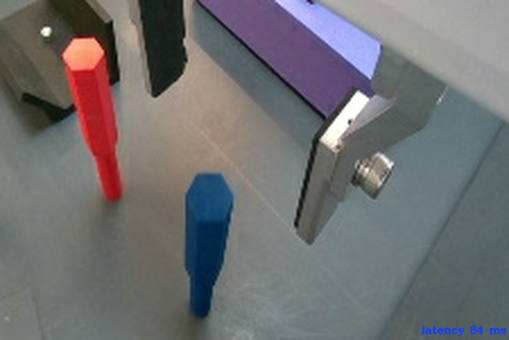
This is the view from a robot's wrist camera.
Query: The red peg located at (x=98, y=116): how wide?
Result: approx. 20 mm
